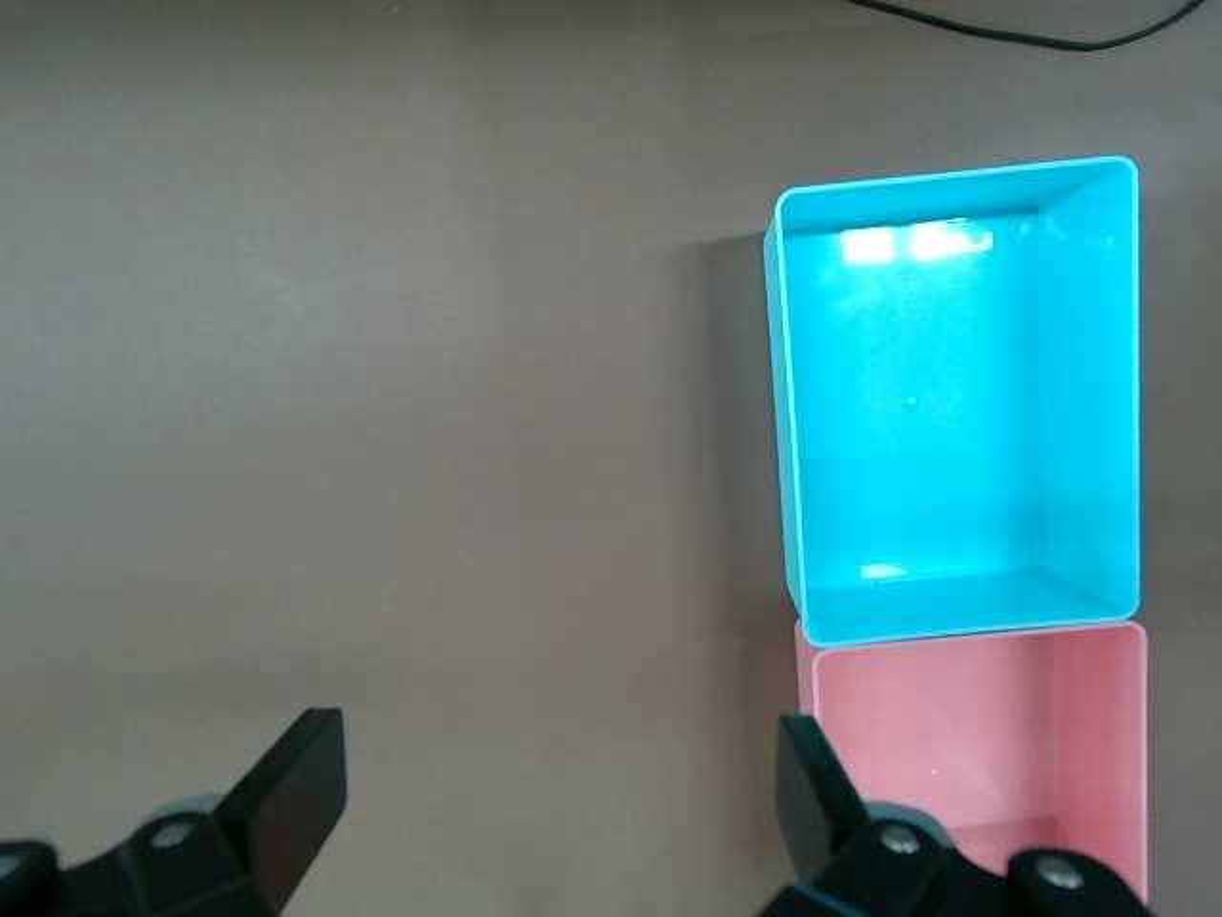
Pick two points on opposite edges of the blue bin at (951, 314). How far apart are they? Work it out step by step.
Actual size ≈ 32.5 cm
Opposite edges: (948, 174), (979, 631)
Size in pixels = sqrt((979 - 948)^2 + (631 - 174)^2) = 458 px
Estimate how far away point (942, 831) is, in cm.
64.3
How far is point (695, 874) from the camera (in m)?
0.653
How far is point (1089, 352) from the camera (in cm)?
54.3
